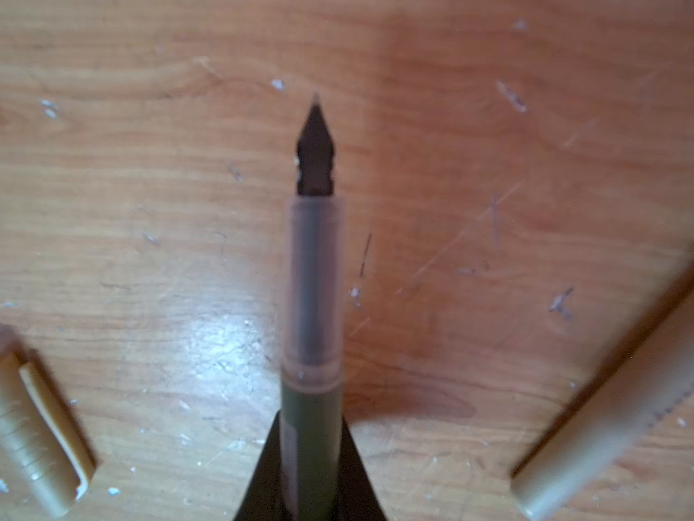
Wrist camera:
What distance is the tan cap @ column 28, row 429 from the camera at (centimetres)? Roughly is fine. Looks like 9 cm.
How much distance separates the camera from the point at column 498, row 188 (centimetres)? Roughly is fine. I'd say 7 cm.
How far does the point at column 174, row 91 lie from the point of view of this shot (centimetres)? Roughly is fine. About 7 cm from the camera.
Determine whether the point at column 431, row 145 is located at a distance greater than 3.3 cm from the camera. yes
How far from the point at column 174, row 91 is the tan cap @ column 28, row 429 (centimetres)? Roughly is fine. Best guess: 11 cm.
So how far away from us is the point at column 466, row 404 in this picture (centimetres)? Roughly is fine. Somewhere near 9 cm.
